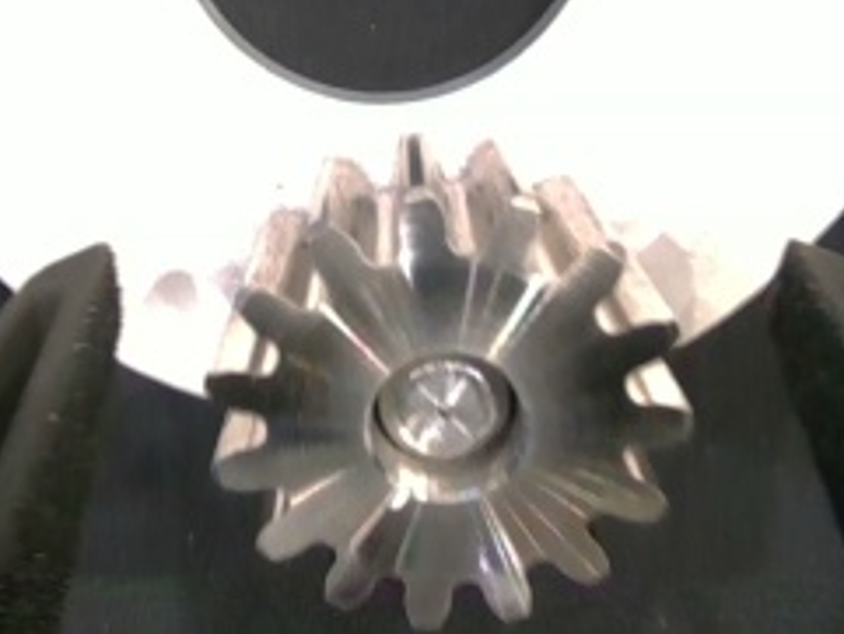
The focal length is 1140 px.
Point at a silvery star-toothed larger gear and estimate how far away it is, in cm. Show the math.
Pixel: (446, 387)
Endpoints: (241, 317), (643, 451)
Apparent size = sqrt((643 - 241)^2 + (451 - 317)^2) = 424 px
Actual size: about 4.2 cm
Distance from the camera = focal length * actual size / apparent size = 1140 * 4.2 / 424 = 11.3 cm
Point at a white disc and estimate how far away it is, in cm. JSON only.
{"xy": [719, 82], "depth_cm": 13.7}
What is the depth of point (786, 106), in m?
0.14
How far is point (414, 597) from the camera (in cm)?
12.2
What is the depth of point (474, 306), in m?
0.11
